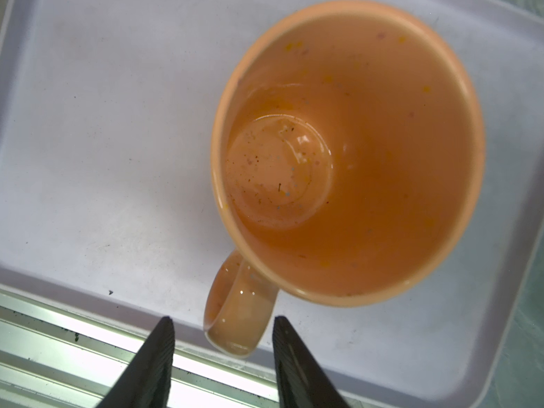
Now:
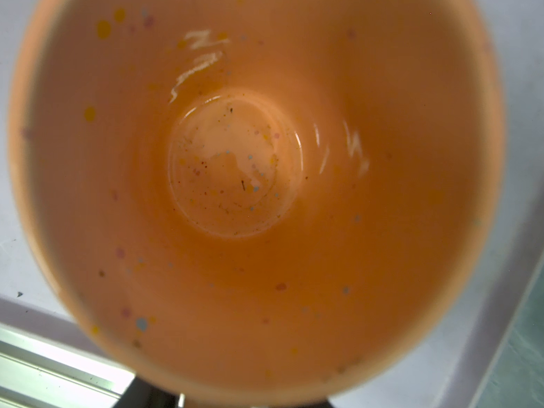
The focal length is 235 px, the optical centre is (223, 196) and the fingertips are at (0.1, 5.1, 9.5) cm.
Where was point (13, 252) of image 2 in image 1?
[106, 256]
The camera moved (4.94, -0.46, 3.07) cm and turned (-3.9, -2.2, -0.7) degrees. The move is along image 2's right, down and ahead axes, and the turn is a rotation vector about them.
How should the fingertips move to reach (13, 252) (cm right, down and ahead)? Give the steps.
Same point in image 1: (106, 256)
Lens distortion: small
Corrected for the turn = (106, 256) rotated by (3.9, 2.2, 0.7) degrees = (118, 237)
Shift in x = 118 - 13 = 105 px
Pixels from centre = 118 - 223 = -105 px
Depth = (focal length * move right - pixels from centre * move ahead) / shift = (235 * 4.94 - (-105) * 3.07) / 105 = (1160.9 - (-322.35)) / 105 = 1483.25 / 105 = 14.1 cm
Right of the camera: about -12.7 cm
Down from the camera: about 3.2 cm
From the fingertips = (right, down, depth) - fingertips = (-12.7, 3.2, 14.1) - (0.1, 5.1, 9.5) = (-12.8, -1.9, 4.6) cm
Between the fingers? no
